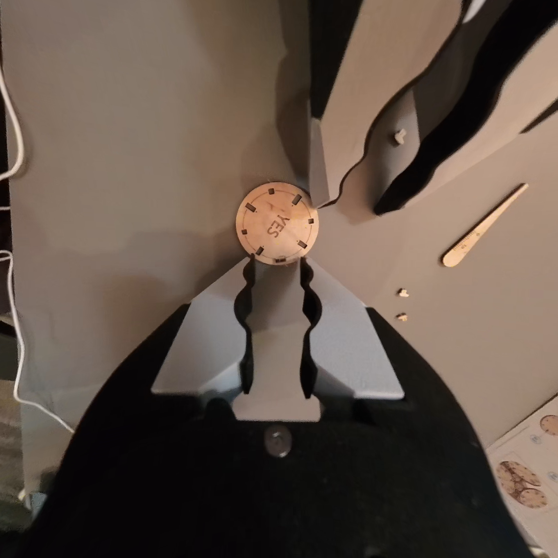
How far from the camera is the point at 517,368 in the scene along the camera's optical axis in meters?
0.205

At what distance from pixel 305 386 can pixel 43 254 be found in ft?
0.658

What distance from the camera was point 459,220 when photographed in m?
0.150

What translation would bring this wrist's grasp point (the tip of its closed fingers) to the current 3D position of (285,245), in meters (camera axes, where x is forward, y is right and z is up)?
(0.004, 0.005, 0.008)

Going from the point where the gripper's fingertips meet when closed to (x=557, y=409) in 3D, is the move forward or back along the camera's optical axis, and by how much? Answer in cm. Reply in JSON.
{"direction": "forward", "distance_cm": 6.4}

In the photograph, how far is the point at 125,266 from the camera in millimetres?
167

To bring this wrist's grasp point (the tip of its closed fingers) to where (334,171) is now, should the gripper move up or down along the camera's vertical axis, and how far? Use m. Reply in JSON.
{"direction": "up", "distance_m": 0.031}

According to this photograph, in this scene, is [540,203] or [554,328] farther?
[554,328]

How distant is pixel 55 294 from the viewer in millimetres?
178

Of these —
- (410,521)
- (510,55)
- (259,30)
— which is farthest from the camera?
(259,30)

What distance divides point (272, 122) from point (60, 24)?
0.107 meters

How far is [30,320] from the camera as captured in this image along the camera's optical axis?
189 mm

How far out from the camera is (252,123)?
12.8 centimetres

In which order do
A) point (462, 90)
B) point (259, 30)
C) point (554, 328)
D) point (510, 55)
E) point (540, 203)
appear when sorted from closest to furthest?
point (510, 55) → point (462, 90) → point (259, 30) → point (540, 203) → point (554, 328)

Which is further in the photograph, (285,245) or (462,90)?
(285,245)

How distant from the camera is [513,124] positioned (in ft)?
0.272

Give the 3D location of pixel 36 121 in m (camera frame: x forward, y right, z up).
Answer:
(0.128, -0.133, 0.087)

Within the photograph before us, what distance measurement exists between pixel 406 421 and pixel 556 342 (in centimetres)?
23.9

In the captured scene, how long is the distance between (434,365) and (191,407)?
0.719ft

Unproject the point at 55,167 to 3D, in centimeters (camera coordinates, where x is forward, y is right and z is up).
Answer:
(13.9, -13.2, 6.6)

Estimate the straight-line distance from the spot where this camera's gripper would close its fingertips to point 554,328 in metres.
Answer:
0.228

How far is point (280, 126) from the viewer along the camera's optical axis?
0.128 meters

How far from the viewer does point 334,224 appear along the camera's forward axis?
152mm

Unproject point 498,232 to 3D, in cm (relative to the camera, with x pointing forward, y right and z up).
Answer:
(15.3, 14.3, 3.0)

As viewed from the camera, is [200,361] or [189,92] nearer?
[200,361]

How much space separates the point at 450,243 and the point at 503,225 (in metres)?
0.032

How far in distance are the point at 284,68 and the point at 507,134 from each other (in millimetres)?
102
